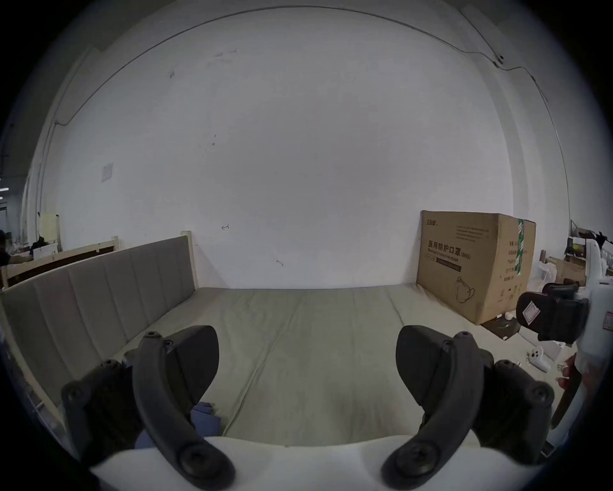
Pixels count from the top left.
Estimate how far the spot at pixel (420,244) lies from the spot at pixel (272,174) in the physical scene. Approximately 1.057 m.
I want to know how far the spot at pixel (380,332) is from the camera. 0.618 m.
How far apart are the spot at pixel (257,283) and the spot at pixel (404,184) in real space, point to point? My estimate is 1.125 m.
What's the straight distance from the spot at pixel (445,129) over to the spot at pixel (263,191)? About 1.429 m, straight-line.
In this picture, how far from the camera is the spot at pixel (257,283)? I'd say 1.099 m.
Is the gap between the camera and the spot at pixel (404,184) smaller than 0.7 m? (yes/no) No.
